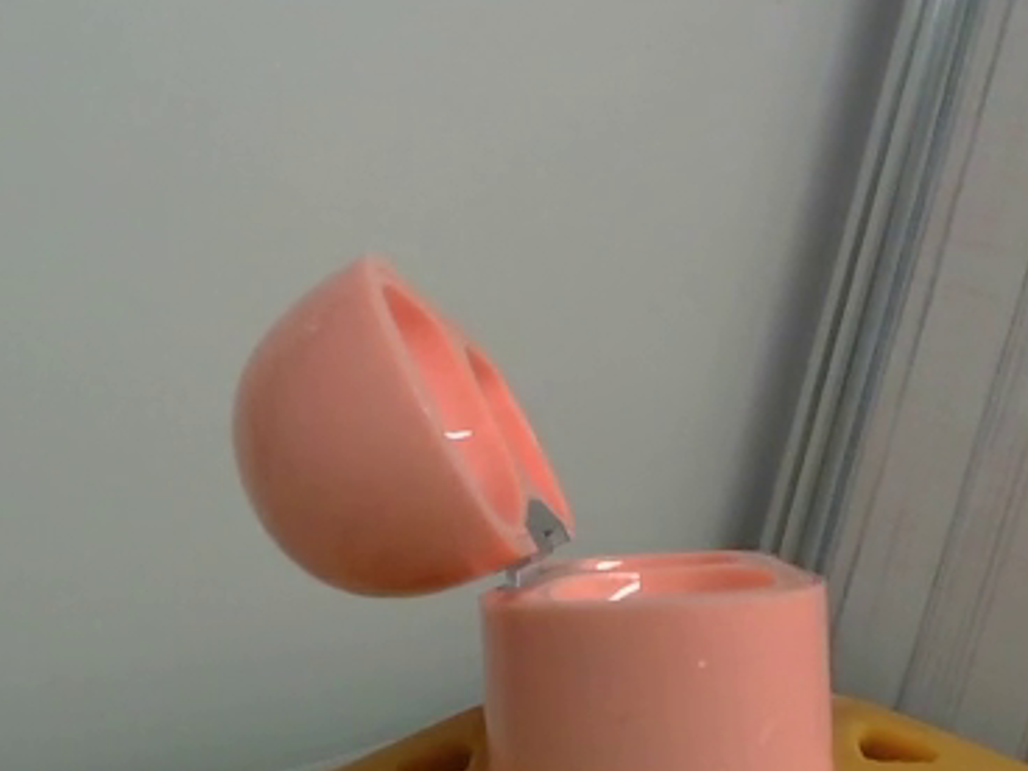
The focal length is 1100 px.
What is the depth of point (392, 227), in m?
0.654
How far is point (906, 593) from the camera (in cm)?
89.9
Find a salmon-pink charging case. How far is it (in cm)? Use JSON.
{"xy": [655, 683], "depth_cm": 6.1}
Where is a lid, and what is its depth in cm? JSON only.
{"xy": [395, 467], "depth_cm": 7.9}
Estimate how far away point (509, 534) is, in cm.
8.3
